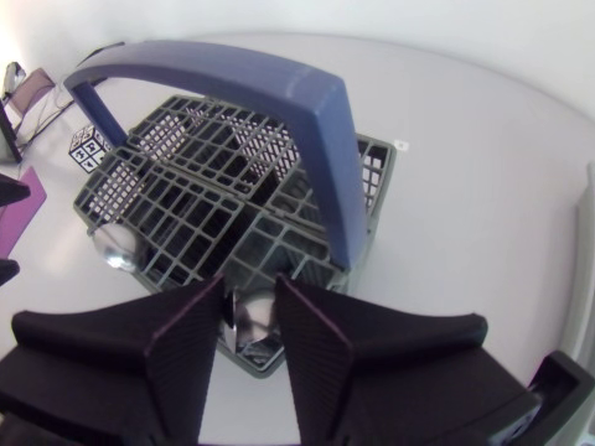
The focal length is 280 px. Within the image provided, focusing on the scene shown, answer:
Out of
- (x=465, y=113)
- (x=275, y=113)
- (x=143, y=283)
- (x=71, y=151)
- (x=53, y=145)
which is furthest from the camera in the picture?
(x=53, y=145)

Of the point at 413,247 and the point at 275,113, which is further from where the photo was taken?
the point at 413,247

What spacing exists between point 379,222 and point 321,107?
0.22 metres

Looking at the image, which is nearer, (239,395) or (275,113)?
(275,113)

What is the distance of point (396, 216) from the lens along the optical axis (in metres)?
0.27

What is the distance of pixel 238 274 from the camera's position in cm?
13.7

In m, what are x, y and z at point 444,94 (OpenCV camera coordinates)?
(0.225, -0.182, 0.346)

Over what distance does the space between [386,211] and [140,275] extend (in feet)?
0.74

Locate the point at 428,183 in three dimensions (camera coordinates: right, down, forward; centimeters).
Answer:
(14.3, -4.0, 28.1)

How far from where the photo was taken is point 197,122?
0.671 feet

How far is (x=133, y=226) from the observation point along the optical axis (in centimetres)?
16.4

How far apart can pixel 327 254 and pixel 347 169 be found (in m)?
0.06

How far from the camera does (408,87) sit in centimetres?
36.3

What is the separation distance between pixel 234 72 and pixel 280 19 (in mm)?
592

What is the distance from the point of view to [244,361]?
0.11m

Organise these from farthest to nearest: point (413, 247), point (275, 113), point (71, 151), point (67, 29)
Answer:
point (67, 29) → point (71, 151) → point (413, 247) → point (275, 113)

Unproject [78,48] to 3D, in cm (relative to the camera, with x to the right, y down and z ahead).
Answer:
(-99.8, -82.8, 83.4)

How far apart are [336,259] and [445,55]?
1.613ft

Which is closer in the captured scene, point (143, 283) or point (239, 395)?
point (143, 283)

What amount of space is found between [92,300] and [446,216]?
41.7 cm

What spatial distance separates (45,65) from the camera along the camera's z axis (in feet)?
3.52

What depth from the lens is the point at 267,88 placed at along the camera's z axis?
0.207 ft

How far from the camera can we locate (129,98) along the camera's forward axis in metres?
0.51
